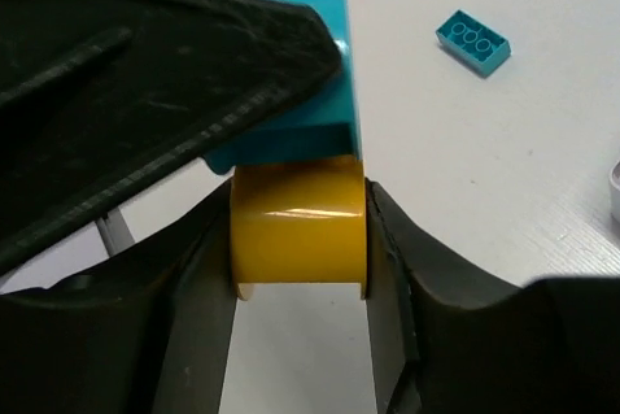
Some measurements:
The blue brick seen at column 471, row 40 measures 3.8cm across.
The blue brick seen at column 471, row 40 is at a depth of 46.4cm.
